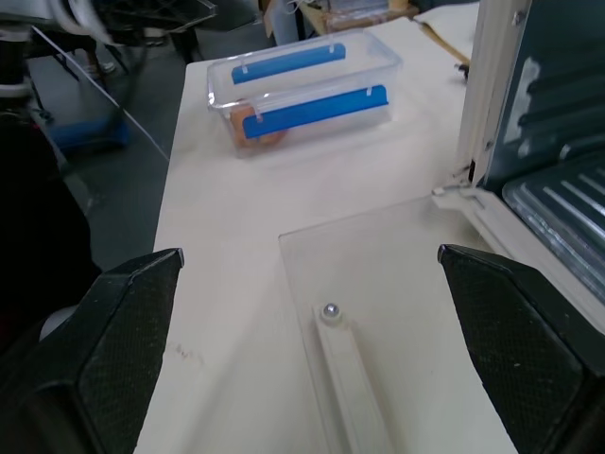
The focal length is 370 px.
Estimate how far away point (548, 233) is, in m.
0.230
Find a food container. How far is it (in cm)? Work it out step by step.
Pixel: (282, 96)
Opposite edges: (216, 112), (397, 69)
Span in the image = sqrt((397 - 216)^2 + (112 - 69)^2) = 186 px
Physical span: about 18.4 cm
Depth = focal length * physical span / span in the image = 370 * 18.4 / 186 = 36.6 cm
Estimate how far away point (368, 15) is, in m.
1.040
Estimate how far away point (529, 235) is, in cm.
22.8
